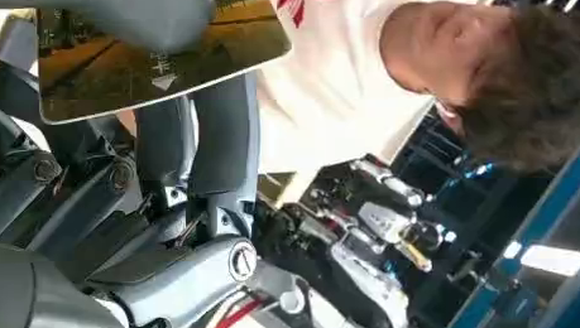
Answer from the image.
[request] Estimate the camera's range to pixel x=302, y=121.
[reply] Around 34.8 in.
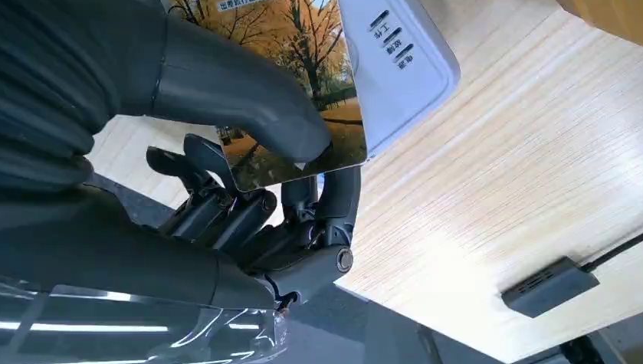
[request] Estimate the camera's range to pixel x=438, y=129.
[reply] Around 7.0 in.
